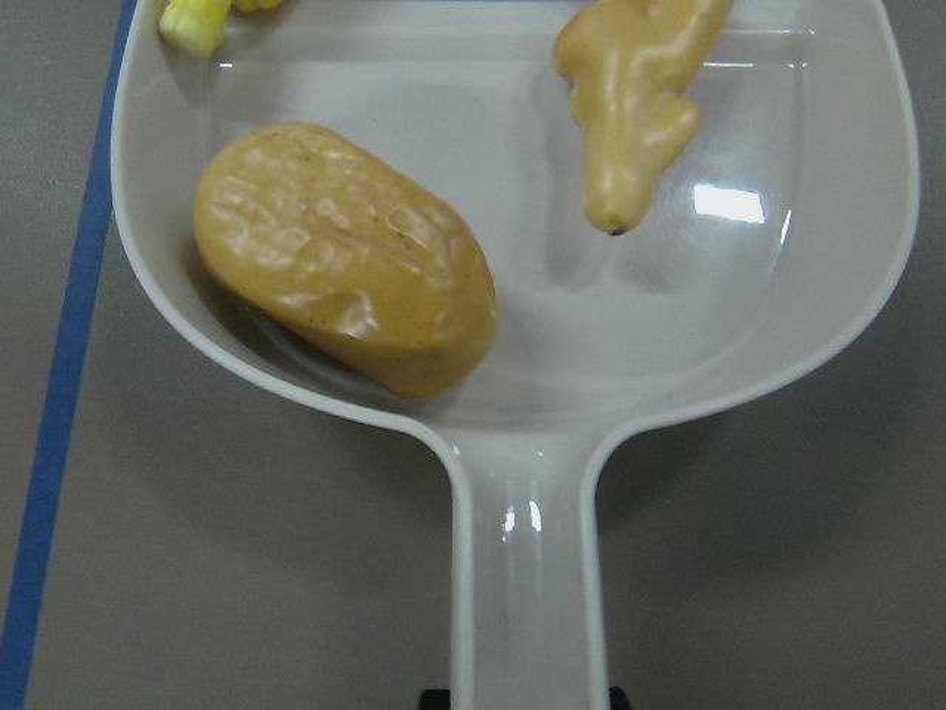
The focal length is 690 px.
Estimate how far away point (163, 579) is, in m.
0.205
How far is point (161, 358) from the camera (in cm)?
21.9
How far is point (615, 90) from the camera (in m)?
0.202
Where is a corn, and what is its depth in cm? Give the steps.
Position in the image: (192, 22)
Edges: (158, 29), (222, 29)
Size in the image = 222 − 158 = 64 px
Actual size ≈ 1.8 cm
Distance = focal length × actual size / size in the image = 690 × 1.8 / 64 = 19.4 cm
